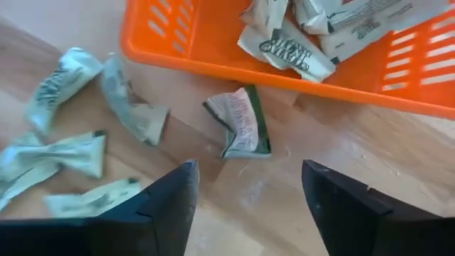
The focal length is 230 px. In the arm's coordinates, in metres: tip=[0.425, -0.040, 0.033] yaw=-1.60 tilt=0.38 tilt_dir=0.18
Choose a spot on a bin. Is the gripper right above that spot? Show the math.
Bin: pixel (212, 49)
Spot straight below the gripper: (251, 158)
Offset right in the image ≈ -0.026 m
Offset up in the image ≈ 0.070 m
Image right, in the arm's axes = (cos(yaw), sin(yaw)) = (cos(-1.60), sin(-1.60)) = (-0.029, -1.000)
Image up, in the arm's axes = (-sin(yaw), cos(yaw)) = (1.000, -0.029)
Move = offset right × image right + offset up × image up = -0.026 × (-0.029, -1.000) + 0.070 × (1.000, -0.029) = (0.071, 0.024) m
New position = tip + move = (0.425, -0.040) + (0.071, 0.024) = (0.496, -0.016) m
Length of the move = √(0.071² + 0.024²) = 0.075 m
Lined up (within 0.02 m)? 0.075 ≥ 0.02, so no
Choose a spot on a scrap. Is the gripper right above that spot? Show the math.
Scrap: pixel (240, 122)
Spot straight below the gripper: (251, 158)
Offset right in the image ≈ -0.008 m
Offset up in the image ≈ 0.023 m
Image right, in the arm's axes = (cos(yaw), sin(yaw)) = (cos(-1.60), sin(-1.60)) = (-0.029, -1.000)
Image up, in the arm's axes = (-sin(yaw), cos(yaw)) = (1.000, -0.029)
Move = offset right × image right + offset up × image up = -0.008 × (-0.029, -1.000) + 0.023 × (1.000, -0.029) = (0.023, 0.007) m
New position = tip + move = (0.425, -0.040) + (0.023, 0.007) = (0.448, -0.033) m
Length of the move = √(0.023² + 0.007²) = 0.024 m
Lined up (within 0.02 m)? 0.024 ≥ 0.02, so no
